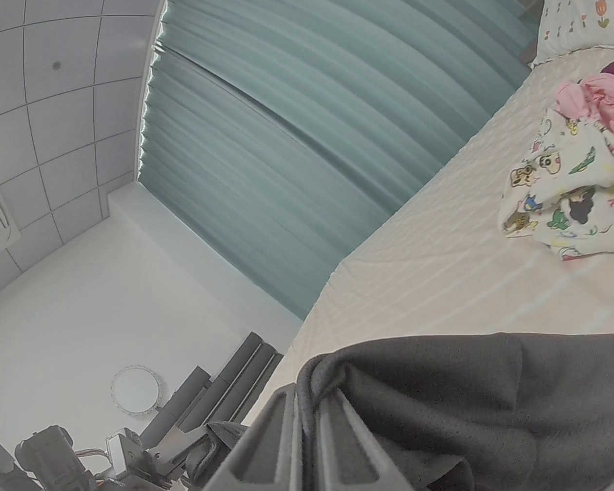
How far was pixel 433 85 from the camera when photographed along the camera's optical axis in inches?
48.71

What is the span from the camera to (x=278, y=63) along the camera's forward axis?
1.516 metres

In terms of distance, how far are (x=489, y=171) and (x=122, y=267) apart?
10.796 feet

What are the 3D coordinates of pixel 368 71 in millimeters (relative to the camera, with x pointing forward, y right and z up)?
(1340, 376, 1046)

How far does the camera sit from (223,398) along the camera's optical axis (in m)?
2.046

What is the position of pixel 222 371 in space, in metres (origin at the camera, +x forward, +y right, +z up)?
(2.173, -0.800, -1.197)

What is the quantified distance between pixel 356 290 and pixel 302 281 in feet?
5.184

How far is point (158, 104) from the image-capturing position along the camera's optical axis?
2.096 meters

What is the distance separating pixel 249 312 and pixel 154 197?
1859 millimetres

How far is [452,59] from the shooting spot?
43.90 inches

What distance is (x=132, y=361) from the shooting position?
2.043 metres

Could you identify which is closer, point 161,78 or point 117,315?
point 161,78

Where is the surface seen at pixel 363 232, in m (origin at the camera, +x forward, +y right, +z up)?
(1.958, 0.441, 0.102)

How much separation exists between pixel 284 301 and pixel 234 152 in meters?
1.690

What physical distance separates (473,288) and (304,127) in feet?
5.315

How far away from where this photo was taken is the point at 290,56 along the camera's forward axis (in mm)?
1461

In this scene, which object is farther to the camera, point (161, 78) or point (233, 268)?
point (233, 268)

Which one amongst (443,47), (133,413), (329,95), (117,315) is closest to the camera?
(443,47)

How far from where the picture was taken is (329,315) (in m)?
1.070

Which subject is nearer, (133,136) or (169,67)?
(169,67)

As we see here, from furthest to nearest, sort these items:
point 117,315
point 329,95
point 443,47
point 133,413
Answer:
point 117,315
point 133,413
point 329,95
point 443,47

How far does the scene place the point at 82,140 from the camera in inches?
69.72

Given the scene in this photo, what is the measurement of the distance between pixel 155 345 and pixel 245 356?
0.952 meters
